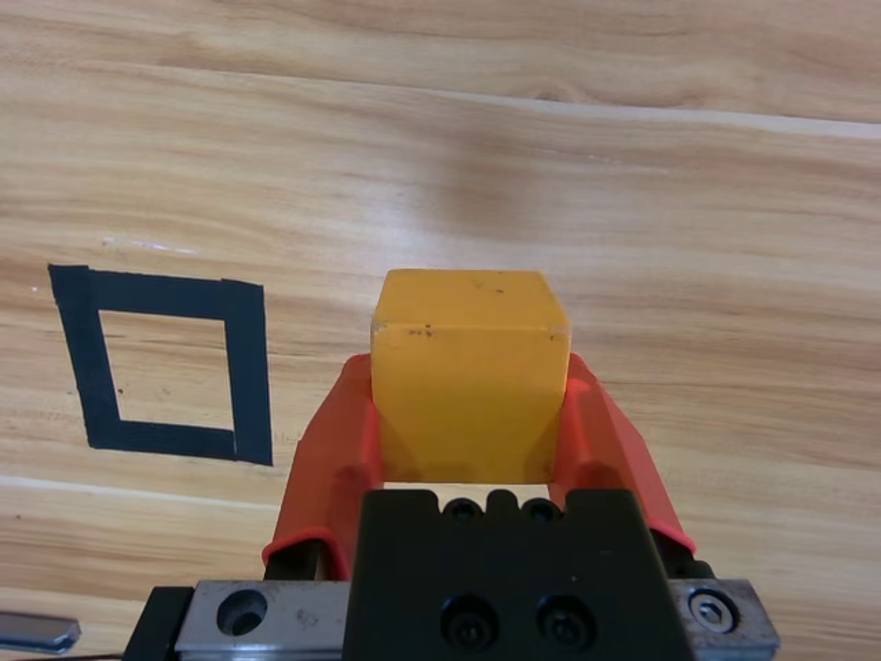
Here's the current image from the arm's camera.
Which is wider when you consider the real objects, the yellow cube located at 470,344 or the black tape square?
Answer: The black tape square
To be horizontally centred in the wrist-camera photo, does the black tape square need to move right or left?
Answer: Right
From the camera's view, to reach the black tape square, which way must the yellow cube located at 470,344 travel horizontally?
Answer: Left
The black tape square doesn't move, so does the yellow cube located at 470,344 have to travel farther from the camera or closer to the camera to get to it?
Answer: Farther
